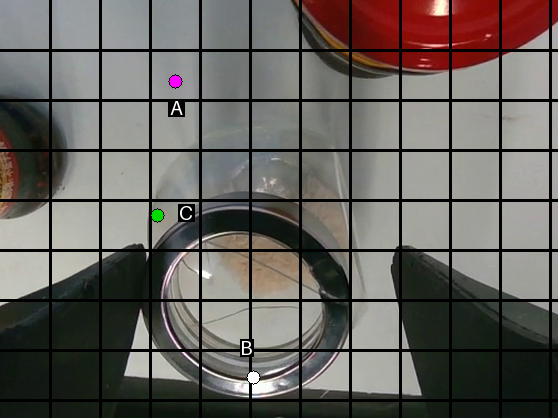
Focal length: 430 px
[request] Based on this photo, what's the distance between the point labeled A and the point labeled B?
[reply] approximately 0.154 m
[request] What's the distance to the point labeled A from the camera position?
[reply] approximately 0.223 m
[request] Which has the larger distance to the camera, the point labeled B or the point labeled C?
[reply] the point labeled C
